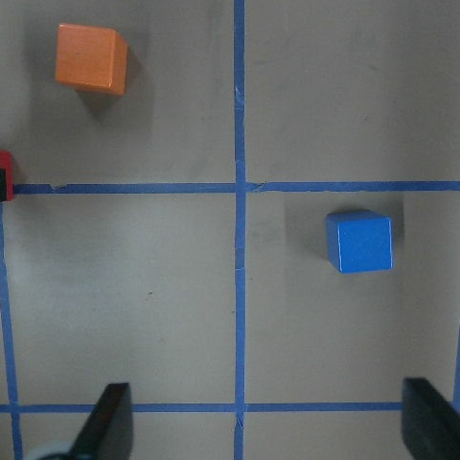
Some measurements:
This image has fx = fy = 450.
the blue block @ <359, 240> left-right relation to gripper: right
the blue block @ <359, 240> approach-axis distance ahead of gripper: 24.7 centimetres
